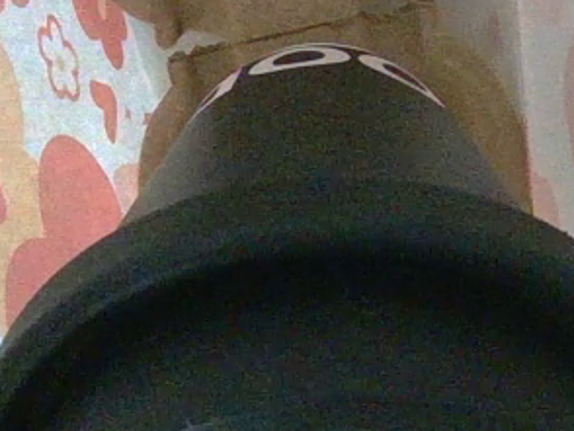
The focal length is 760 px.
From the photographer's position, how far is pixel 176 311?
0.074m

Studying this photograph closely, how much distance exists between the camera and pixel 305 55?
0.139 metres

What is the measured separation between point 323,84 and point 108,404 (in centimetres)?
6.7

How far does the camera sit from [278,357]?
2.58 inches

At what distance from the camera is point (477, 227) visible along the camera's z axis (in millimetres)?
71

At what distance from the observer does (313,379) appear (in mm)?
63

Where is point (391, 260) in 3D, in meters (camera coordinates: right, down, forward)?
(0.010, 0.004, 0.072)

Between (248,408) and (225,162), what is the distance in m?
0.044

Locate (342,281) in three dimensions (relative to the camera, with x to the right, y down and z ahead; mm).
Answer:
(5, 6, 72)

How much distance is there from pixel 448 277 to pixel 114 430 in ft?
0.112

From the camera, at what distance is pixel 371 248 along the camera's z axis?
7.1 centimetres

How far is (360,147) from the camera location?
0.097m

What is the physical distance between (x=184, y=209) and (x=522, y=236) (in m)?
0.033

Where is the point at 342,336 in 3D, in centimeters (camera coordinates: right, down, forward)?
(0.5, 1.1, 6.6)

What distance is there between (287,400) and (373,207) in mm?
20

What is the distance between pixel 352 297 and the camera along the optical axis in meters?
0.070

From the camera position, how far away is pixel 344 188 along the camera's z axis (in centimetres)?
7.3
